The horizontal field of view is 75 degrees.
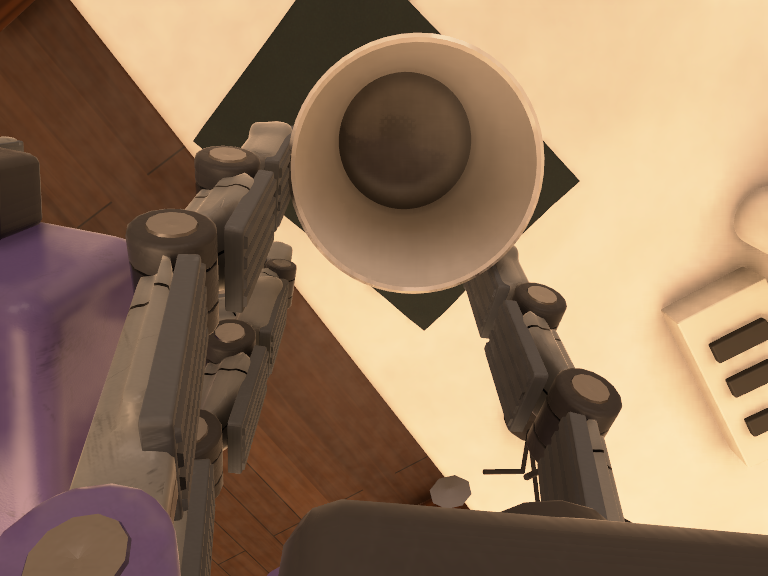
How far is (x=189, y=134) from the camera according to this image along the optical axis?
46.9 cm

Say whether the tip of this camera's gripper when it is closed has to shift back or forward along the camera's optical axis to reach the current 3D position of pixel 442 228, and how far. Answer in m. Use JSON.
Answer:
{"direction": "forward", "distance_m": 0.035}

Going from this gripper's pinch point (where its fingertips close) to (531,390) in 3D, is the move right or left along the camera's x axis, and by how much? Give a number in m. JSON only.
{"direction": "right", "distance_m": 0.035}

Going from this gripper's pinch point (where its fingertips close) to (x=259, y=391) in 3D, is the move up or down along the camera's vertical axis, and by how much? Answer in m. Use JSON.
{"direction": "down", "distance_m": 0.031}

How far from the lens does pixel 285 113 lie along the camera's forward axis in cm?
46.0

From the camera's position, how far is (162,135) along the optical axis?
1181 millimetres

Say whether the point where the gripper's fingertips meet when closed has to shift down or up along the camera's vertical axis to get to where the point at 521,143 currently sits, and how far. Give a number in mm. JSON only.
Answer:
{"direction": "up", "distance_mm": 40}

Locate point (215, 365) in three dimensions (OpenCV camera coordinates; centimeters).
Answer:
(-4.8, 2.2, 14.3)

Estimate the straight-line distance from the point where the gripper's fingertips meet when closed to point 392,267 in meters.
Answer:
0.009

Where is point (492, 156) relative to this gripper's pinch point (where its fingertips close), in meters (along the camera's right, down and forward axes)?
(0.039, -0.045, 0.025)

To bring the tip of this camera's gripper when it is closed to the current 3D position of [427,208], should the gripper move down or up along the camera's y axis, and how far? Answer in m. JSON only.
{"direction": "up", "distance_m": 0.032}

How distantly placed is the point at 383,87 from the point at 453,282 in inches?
3.92

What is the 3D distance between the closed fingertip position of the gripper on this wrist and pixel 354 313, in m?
0.386

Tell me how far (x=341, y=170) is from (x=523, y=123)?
0.300 ft

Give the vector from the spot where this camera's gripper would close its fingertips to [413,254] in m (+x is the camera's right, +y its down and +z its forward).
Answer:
(0.010, -0.009, 0.019)

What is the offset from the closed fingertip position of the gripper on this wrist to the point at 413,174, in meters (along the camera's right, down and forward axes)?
(0.013, -0.047, 0.063)

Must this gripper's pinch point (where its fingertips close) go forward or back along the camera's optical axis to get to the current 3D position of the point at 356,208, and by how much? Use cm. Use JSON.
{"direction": "forward", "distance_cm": 4.3}

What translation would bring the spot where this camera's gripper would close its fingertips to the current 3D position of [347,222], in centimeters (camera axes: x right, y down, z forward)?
(-1.3, -2.1, 2.3)

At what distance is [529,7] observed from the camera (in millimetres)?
428

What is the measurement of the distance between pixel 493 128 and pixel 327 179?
6.1 cm
